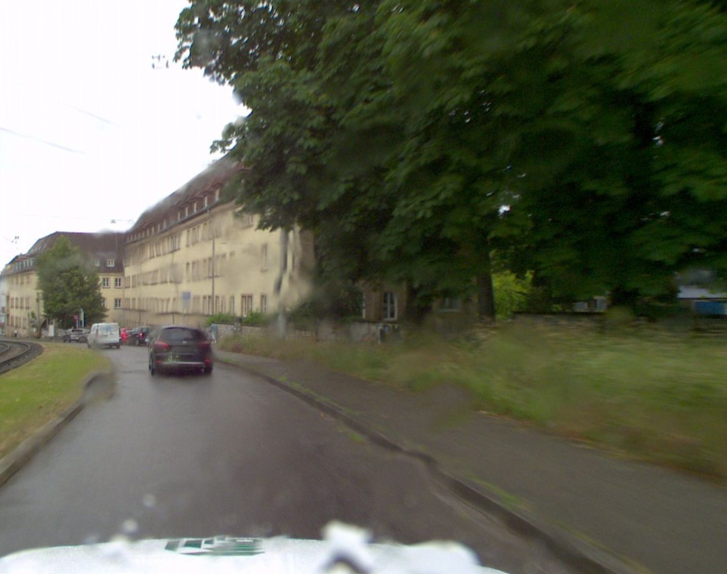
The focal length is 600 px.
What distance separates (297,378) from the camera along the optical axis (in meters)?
13.9

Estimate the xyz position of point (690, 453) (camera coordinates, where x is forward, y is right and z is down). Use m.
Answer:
(5.99, 2.66, 1.43)

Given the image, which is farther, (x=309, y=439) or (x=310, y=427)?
(x=310, y=427)

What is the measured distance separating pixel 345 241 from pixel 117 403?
11301 millimetres

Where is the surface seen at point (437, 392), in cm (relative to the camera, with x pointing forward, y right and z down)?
(1080, 113, 179)

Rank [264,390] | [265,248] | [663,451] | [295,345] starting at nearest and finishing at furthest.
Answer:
1. [663,451]
2. [264,390]
3. [295,345]
4. [265,248]

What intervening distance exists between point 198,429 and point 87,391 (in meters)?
4.84

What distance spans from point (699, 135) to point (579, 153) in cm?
211

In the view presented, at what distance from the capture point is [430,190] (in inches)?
498

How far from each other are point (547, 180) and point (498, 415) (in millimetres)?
6470

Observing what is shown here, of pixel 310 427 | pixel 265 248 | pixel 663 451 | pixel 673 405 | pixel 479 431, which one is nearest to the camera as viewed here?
pixel 663 451

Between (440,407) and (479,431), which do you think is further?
(440,407)

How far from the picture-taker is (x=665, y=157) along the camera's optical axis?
12.0 m

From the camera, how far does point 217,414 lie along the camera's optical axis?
30.8 ft

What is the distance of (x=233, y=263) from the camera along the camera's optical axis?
53.7 meters

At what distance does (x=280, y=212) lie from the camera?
65.3 ft

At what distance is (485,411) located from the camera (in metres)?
9.15

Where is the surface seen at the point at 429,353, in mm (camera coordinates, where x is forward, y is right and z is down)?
(15250, 1405, 1607)

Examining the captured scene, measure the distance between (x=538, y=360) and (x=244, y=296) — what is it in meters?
42.9

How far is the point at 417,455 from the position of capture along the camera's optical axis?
637 cm

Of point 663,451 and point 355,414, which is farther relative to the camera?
point 355,414

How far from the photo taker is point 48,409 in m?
8.47

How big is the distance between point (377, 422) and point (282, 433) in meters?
1.27
